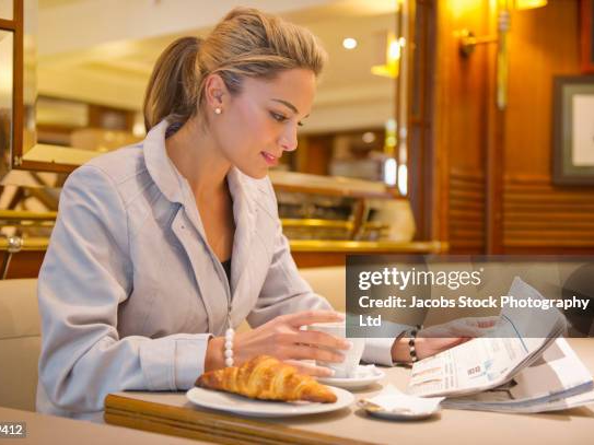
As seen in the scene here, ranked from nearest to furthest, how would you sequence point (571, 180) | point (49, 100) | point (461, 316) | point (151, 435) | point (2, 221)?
point (151, 435) < point (461, 316) < point (2, 221) < point (571, 180) < point (49, 100)

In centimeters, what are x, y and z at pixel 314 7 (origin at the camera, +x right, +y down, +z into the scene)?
(9, -115, 412)

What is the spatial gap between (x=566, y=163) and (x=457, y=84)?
2.84 feet

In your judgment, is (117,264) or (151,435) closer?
(151,435)

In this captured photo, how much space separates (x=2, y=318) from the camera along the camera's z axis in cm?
148

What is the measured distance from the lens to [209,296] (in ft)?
4.66

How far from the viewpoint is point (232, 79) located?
1.48 meters

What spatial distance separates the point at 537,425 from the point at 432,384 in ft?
0.61

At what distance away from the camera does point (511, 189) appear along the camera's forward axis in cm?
440

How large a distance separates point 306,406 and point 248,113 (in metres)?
0.72

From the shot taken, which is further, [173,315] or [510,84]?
[510,84]

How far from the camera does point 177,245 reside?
1380 mm

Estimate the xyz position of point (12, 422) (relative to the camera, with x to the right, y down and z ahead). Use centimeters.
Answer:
(-35, 25, 95)

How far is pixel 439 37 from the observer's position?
392 cm

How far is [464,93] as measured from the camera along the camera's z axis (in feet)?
13.6

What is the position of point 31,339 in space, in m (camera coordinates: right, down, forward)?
(-0.53, 0.23, 1.53)

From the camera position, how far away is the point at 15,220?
1.82 m

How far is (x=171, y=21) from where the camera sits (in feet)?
15.5

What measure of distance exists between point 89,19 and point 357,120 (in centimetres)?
623

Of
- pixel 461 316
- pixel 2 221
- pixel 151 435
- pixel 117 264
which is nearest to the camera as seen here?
pixel 151 435

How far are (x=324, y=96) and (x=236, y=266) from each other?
8659mm

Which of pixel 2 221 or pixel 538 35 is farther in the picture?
pixel 538 35

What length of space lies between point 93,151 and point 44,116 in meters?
6.03
